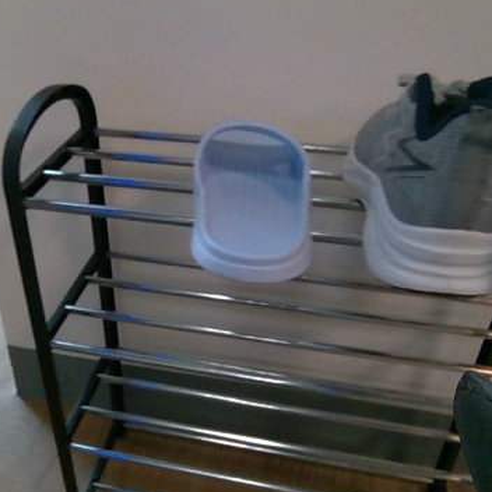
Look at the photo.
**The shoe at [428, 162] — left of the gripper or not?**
no

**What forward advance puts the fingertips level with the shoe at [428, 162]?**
The shoe at [428, 162]: 23.9 cm.

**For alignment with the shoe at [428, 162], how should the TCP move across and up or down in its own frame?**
It's 13.9 cm to the right and 4.5 cm down.

